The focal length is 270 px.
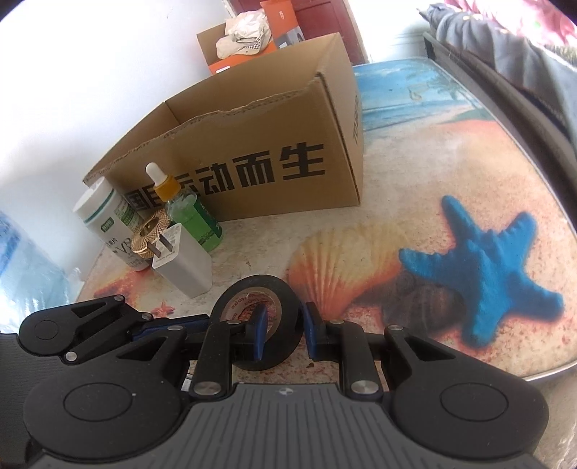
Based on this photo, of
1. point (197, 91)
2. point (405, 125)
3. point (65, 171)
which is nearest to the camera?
point (405, 125)

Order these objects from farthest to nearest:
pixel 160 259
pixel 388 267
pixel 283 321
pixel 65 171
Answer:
pixel 65 171
pixel 160 259
pixel 388 267
pixel 283 321

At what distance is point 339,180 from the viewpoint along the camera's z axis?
19.1 centimetres

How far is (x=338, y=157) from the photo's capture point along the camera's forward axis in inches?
6.86

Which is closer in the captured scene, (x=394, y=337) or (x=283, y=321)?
(x=394, y=337)

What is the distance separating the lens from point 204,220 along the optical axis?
0.748 ft

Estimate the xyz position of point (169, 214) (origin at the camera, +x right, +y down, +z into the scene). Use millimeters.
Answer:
(-100, -27, 215)

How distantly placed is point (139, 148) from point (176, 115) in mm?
246

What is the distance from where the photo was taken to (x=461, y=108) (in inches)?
9.70

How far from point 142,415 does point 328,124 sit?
168 mm

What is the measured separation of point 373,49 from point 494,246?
6.398 ft

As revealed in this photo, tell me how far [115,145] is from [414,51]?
1.953 meters

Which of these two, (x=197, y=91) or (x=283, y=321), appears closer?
(x=283, y=321)

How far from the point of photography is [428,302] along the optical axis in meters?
0.142

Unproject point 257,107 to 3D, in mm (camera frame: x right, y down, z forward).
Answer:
(-18, -87, 152)

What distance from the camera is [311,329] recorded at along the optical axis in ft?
0.329

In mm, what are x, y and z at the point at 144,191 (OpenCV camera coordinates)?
(-147, -57, 247)

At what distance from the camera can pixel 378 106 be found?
31.0cm

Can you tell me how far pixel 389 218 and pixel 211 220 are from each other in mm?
151

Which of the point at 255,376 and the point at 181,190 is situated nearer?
the point at 255,376

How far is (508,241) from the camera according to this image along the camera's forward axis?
13.8 cm

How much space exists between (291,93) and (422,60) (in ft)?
1.469

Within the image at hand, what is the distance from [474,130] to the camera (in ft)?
0.704
